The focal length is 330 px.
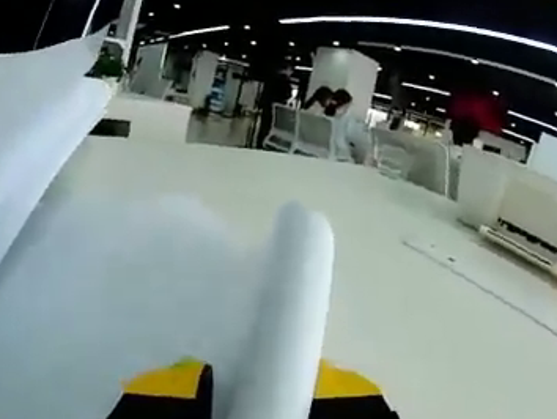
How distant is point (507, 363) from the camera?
0.552 feet

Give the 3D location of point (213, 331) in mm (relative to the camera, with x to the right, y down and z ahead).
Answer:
(-31, 58, 149)

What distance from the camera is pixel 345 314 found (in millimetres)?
194

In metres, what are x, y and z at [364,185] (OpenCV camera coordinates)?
(0.178, -0.051, 0.670)

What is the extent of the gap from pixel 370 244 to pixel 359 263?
0.06 meters

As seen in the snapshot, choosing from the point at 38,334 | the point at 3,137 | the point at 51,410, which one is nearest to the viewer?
the point at 51,410

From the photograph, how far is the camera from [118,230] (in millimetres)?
217

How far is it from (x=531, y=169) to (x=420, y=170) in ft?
1.78

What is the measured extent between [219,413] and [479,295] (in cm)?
27.4

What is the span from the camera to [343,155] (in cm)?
307.9

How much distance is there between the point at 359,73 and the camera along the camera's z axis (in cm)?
613.7

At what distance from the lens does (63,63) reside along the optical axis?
0.641 feet

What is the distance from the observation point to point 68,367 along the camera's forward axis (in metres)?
0.10

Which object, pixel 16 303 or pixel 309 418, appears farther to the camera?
pixel 16 303

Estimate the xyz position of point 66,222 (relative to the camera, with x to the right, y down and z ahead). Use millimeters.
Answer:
(-153, 9, 205)

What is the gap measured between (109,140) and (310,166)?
429 mm

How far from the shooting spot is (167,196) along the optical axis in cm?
31.6

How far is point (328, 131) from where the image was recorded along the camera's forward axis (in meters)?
2.94

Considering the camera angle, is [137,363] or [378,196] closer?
[137,363]

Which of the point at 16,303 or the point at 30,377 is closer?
the point at 30,377

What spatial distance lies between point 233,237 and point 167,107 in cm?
182.7

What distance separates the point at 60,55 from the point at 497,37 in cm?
455.3

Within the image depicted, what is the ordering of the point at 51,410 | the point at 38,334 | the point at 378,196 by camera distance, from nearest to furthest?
the point at 51,410
the point at 38,334
the point at 378,196
